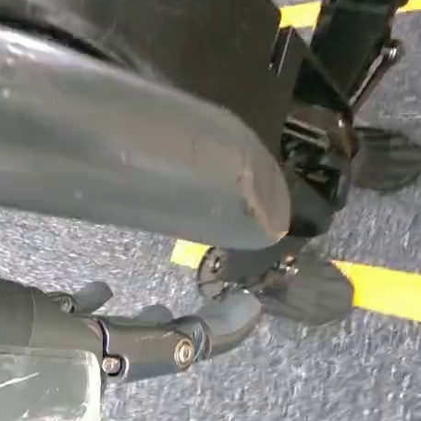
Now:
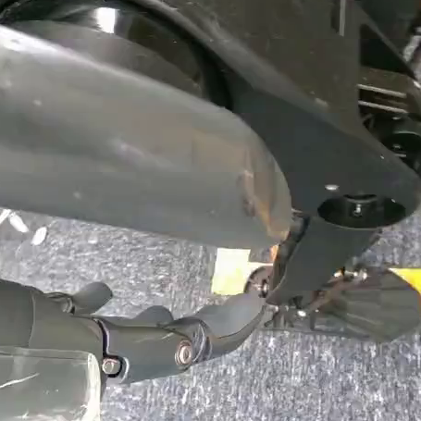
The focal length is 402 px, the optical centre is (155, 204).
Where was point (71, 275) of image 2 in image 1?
[41, 228]
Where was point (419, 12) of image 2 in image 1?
[384, 33]
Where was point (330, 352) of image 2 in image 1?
[267, 329]
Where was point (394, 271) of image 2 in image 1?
[335, 263]
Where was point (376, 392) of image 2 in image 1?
[300, 367]
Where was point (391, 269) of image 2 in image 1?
[333, 261]
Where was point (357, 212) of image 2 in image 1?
hidden
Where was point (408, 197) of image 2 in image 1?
[319, 222]
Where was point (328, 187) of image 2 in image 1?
hidden
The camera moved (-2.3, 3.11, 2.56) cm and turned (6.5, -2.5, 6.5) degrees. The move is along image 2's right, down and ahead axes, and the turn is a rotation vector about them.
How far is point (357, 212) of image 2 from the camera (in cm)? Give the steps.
In image 1: hidden, so can't triangulate
Depth by eye: about 26.6 cm
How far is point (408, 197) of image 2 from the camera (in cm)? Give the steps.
In image 1: (319, 222)
Lens distortion: small
Without the rotation = (319, 222) rotated by (-6.5, 2.5, -6.5) degrees = (345, 248)
Parallax in x = 345 - 408 = -63 px
Pixels from centre = 345 - 155 = 190 px
Depth = (focal length * move right - pixels from centre * move ahead) / parallax = (402 * (-2.3) - 190 * 2.56) / (-63) = (-924.6 - 486.4) / (-63) = -1411 / (-63) = 22.4 cm
